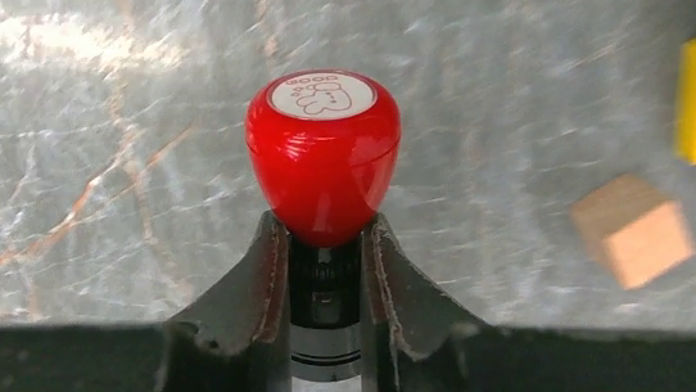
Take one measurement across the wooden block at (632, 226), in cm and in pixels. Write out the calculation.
Real size: about 4.0 cm
Opposite edges: (607, 184), (660, 274)
Size in the image = sqrt((660 - 607)^2 + (274 - 184)^2) = 104 px
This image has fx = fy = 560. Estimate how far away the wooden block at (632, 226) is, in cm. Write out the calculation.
Distance = focal length * real size / size in the image = 560 * 4.0 / 104 = 21.5 cm
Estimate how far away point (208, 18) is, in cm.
18.7
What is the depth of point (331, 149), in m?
0.110
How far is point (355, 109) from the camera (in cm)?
11.7
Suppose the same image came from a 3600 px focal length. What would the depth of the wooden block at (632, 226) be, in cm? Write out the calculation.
Distance = focal length * real size / size in the image = 3600 * 4.0 / 104 = 138.5 cm
